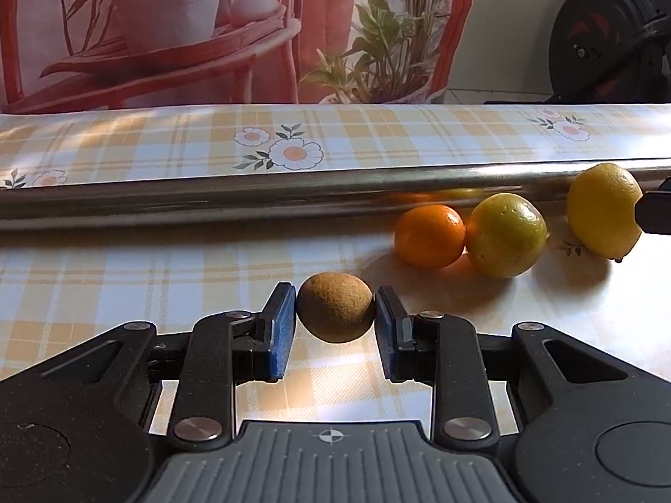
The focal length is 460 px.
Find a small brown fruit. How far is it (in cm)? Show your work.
Pixel: (335, 303)
Opposite edges: (335, 272), (335, 342)
Span in the image = 342 − 272 = 70 px
Actual span ≈ 2.3 cm
Distance = focal length × actual span ÷ span in the image = 460 × 2.3 ÷ 70 = 15.1 cm
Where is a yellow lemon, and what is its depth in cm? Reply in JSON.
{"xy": [600, 201], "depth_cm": 24.6}
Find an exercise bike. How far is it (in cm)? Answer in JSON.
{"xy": [621, 47], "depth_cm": 100.5}
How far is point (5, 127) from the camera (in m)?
0.338
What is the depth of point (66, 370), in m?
0.073
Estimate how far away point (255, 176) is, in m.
0.258
